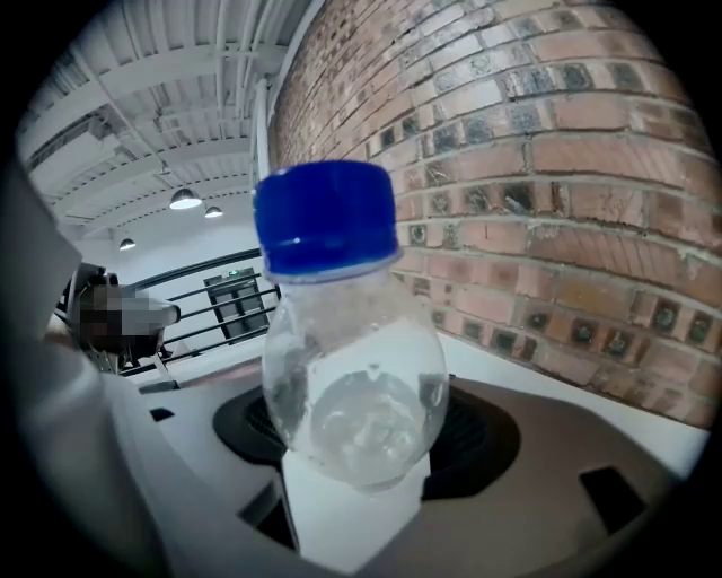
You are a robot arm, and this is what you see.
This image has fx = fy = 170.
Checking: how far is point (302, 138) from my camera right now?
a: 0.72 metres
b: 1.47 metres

a

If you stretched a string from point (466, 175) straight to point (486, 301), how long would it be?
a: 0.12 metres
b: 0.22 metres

b

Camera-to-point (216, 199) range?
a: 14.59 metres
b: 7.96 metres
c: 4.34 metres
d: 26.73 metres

c

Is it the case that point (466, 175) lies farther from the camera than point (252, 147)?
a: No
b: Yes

a

